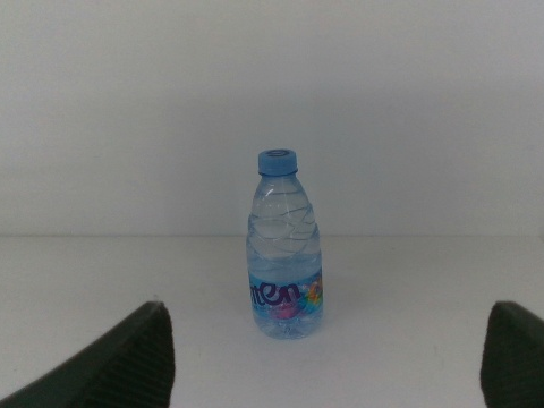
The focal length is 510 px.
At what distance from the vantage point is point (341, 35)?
1.835 feet

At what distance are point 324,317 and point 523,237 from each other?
11.79 inches

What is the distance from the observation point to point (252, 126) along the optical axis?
0.614 metres

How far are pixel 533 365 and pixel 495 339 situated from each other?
15mm

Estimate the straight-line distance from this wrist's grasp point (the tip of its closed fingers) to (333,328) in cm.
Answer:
36.0

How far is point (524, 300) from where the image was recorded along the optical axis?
0.488 metres

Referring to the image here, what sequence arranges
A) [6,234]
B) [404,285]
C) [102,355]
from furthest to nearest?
[6,234] → [404,285] → [102,355]

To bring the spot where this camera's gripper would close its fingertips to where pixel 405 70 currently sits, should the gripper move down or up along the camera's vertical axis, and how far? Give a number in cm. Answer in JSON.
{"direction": "up", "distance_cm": 18.0}

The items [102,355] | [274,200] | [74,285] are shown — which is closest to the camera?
[102,355]

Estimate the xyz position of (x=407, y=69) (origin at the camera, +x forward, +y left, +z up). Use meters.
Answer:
(0.562, -0.150, 0.148)

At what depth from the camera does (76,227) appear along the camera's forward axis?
0.708 metres

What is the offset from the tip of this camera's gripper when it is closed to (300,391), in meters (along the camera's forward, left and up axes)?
(0.273, -0.010, -0.111)

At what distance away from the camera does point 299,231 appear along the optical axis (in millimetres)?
427

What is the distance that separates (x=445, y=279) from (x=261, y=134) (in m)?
0.269

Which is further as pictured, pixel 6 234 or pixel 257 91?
pixel 6 234

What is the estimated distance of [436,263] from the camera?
572 millimetres

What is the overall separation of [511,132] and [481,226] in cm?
11.9

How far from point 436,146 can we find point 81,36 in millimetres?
431

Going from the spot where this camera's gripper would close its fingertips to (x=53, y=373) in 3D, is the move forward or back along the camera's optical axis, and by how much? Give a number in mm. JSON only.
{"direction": "back", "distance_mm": 32}

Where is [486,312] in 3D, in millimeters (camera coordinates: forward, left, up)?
(476, -202, -102)

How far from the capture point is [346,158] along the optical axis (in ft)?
2.007

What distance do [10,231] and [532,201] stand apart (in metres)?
0.682

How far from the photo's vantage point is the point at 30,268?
623mm

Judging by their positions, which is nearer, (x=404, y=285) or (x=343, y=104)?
(x=404, y=285)

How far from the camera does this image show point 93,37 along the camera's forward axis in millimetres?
603

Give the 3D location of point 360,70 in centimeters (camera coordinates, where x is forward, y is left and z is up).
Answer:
(57.0, -10.0, 14.9)
